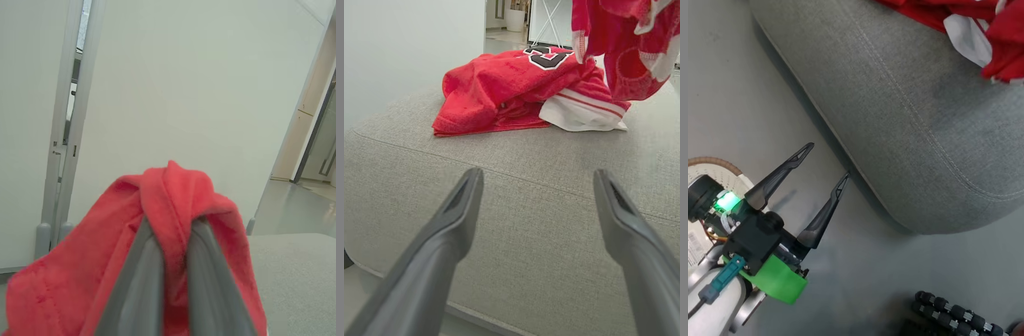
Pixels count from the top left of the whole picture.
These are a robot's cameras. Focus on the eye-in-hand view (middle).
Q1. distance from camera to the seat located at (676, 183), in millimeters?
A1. 291 mm

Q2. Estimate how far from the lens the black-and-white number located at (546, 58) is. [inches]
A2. 13.2 in

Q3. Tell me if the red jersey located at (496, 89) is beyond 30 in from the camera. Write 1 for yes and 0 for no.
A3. 0

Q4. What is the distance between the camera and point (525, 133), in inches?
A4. 13.7 in

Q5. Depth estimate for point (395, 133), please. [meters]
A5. 0.364 m

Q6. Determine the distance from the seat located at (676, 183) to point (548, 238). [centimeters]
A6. 15.3 cm

